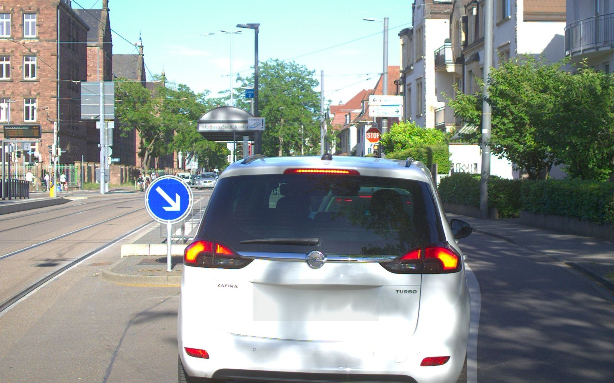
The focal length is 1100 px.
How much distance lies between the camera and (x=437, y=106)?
6684 cm

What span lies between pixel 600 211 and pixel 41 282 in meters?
14.0

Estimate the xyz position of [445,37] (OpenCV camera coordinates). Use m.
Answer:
(8.55, -9.09, 66.77)

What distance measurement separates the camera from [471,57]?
208ft

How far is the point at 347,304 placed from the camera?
634 centimetres

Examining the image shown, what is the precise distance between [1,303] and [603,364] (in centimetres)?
695

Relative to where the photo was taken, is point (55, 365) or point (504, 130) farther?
point (504, 130)

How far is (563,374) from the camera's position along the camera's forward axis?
8.71m

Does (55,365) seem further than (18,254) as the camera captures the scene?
No

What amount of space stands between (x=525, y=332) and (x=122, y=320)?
13.5 feet

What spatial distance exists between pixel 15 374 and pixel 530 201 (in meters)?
27.5

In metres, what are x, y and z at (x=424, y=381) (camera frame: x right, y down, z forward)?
(0.67, 1.08, 6.15)

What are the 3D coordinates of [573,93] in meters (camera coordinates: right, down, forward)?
(7.41, -2.58, 30.26)

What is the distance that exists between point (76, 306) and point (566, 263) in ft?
33.2

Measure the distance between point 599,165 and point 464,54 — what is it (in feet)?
107

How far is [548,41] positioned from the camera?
49524 mm

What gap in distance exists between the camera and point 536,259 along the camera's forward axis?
20.2m

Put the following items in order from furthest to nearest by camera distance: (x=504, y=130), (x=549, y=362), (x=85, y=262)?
(x=504, y=130), (x=85, y=262), (x=549, y=362)

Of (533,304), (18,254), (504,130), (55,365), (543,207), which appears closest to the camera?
(55,365)

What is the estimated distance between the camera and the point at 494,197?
1358 inches

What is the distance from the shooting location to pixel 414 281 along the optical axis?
621cm

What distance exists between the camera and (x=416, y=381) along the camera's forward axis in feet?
20.2
